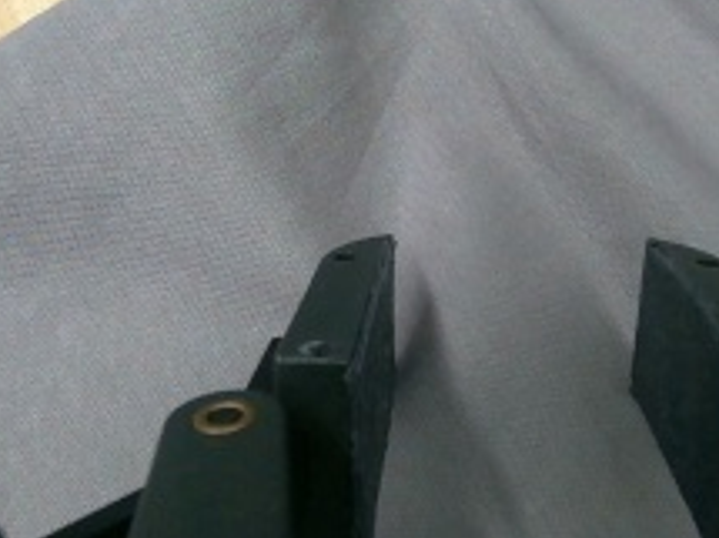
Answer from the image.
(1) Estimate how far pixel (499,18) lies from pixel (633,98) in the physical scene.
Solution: 3.3 cm.
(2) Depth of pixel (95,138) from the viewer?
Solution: 12.8 cm.
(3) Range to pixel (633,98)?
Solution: 12.3 cm.
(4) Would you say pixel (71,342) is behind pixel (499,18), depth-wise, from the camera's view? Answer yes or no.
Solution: No.
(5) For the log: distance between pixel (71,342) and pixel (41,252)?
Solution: 1.5 cm.
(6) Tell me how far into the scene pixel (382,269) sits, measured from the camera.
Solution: 8.9 cm.
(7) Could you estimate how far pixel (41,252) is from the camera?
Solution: 11.0 cm.
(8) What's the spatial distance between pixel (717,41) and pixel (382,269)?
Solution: 9.6 cm.
